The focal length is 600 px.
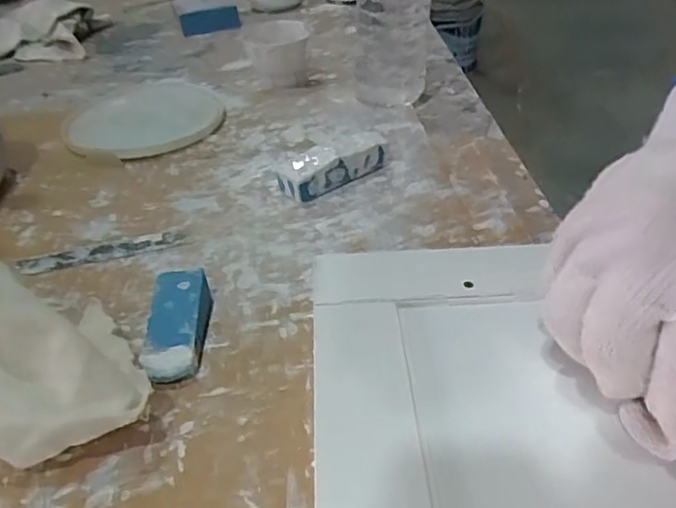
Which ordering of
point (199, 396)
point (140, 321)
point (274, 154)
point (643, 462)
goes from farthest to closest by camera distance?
point (274, 154), point (140, 321), point (199, 396), point (643, 462)

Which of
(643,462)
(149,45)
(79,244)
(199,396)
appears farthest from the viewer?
(149,45)

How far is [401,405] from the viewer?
23.1 cm

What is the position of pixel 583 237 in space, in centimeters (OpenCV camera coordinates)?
(9.0, -0.6, 22.0)

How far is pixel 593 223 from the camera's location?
0.218 metres

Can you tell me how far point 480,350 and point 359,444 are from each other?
0.238ft

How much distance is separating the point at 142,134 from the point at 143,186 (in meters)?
0.076

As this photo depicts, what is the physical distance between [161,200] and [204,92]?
0.167m

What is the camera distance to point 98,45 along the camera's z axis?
682 millimetres

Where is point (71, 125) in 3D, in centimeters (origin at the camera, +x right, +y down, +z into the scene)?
(-21.7, -10.4, 48.3)

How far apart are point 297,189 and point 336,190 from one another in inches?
1.11

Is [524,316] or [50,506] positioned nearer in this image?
[50,506]

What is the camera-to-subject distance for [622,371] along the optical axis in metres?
0.202

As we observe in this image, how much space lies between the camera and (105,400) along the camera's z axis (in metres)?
0.222

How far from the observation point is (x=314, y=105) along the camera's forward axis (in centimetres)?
48.5

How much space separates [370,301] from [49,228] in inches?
8.56

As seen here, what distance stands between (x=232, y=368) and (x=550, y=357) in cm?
13.7

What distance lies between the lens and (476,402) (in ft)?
0.766

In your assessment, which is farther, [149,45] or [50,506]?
[149,45]

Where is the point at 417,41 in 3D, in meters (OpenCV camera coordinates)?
(0.060, -0.161, 0.451)

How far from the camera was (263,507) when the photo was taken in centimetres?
21.3

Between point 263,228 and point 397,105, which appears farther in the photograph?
point 397,105

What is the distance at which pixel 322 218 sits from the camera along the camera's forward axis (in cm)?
35.6
